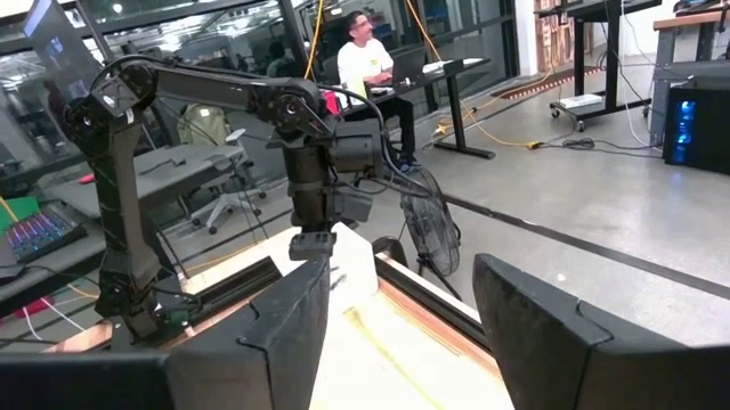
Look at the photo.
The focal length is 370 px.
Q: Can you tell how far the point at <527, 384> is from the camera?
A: 0.077 m
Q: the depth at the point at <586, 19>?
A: 2.895 m
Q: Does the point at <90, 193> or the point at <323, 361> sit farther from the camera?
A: the point at <90, 193>
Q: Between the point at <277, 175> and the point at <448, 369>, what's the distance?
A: 3.720 m
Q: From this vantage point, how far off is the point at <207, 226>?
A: 3.242 m
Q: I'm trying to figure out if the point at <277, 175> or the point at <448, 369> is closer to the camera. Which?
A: the point at <448, 369>
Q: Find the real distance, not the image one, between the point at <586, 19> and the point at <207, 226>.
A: 3.589 m
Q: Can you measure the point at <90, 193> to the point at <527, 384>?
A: 1.428 m
